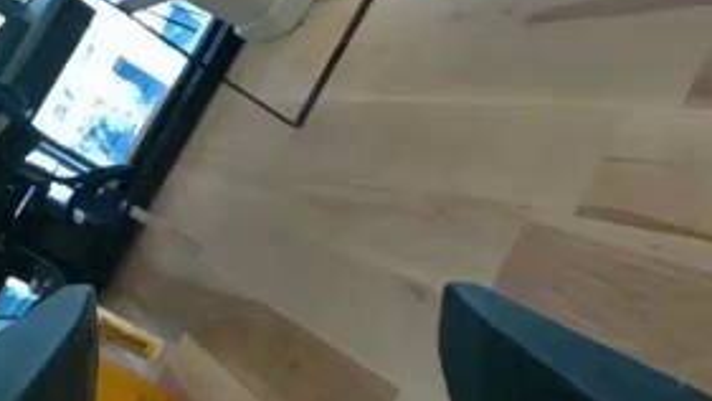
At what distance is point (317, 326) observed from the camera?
1.401 feet

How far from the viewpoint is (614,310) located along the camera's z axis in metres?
0.296

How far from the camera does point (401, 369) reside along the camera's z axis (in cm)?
36.0

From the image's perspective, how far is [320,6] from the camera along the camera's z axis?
678mm

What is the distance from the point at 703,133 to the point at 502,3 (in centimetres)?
17.5

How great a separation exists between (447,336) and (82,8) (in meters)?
1.099

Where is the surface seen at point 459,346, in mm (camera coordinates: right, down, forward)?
(12, 18, 104)

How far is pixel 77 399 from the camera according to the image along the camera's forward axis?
0.086 metres

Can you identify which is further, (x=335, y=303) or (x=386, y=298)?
(x=335, y=303)

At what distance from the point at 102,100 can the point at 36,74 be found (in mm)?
102

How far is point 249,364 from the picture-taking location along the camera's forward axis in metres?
0.457

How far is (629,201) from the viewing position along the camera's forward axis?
1.039ft

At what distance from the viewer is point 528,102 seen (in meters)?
0.393

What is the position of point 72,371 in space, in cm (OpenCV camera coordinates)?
(-3.0, 1.8, 8.4)

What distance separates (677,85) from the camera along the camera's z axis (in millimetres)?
330

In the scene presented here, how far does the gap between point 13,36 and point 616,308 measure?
99.2cm

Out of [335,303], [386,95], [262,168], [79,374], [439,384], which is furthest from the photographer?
[262,168]

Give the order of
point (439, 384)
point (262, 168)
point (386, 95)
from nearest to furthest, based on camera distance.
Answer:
point (439, 384) → point (386, 95) → point (262, 168)

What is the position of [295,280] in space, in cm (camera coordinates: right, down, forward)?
(-3.6, 4.5, 46.9)

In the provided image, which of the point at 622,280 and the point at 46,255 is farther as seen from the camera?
the point at 46,255

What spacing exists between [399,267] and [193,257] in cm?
24.3

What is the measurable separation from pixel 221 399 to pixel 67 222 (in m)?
0.339

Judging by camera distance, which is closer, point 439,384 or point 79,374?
point 79,374
